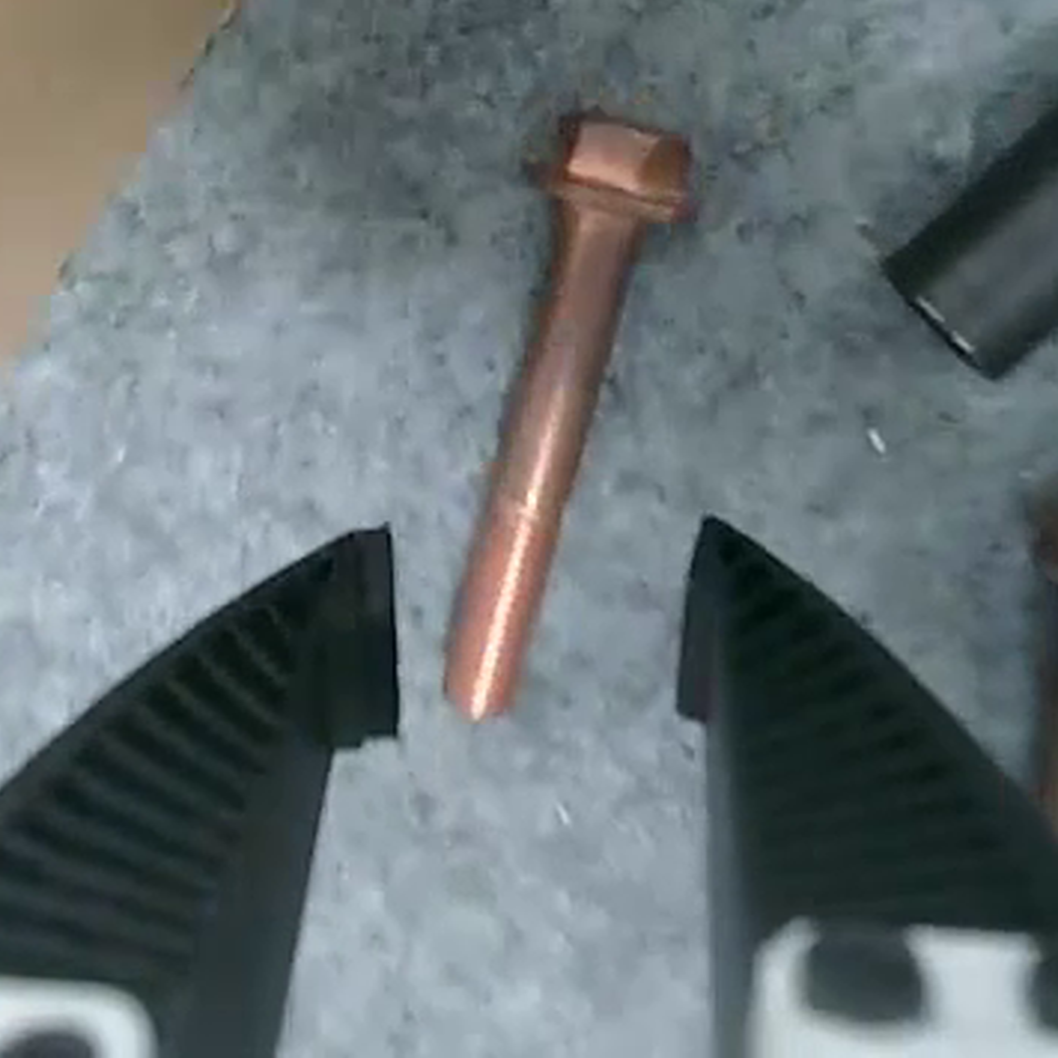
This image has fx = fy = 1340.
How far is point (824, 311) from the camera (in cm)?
16.1
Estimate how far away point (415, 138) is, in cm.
16.5
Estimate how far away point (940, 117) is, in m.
0.16
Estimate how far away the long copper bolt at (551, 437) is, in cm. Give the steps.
Real size: about 7.5 cm
Edge pixels: (476, 720), (634, 126)
Apparent size = sqrt((634 - 476)^2 + (720 - 126)^2) = 615 px
Distance = focal length * real size / apparent size = 1340 * 7.5 / 615 = 16.3 cm
